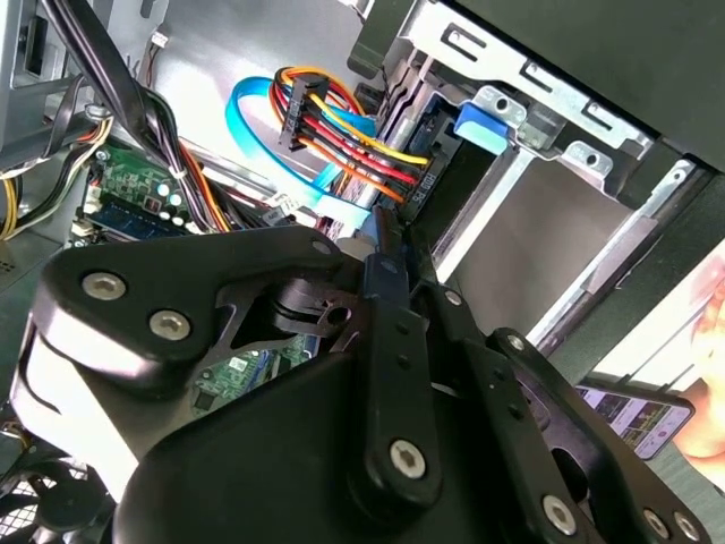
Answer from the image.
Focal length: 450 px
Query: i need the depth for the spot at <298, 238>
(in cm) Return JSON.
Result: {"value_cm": 11.0}
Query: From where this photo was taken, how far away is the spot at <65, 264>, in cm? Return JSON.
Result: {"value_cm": 7.0}
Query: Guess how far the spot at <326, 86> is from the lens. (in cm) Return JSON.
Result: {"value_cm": 15.8}
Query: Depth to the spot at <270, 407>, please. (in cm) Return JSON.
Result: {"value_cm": 7.1}
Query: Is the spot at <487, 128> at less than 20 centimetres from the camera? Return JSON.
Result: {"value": true}
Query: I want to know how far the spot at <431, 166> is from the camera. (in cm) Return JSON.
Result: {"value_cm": 14.5}
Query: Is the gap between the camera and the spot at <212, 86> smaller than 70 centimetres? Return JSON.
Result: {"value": true}
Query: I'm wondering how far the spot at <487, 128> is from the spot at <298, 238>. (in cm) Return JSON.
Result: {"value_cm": 6.9}
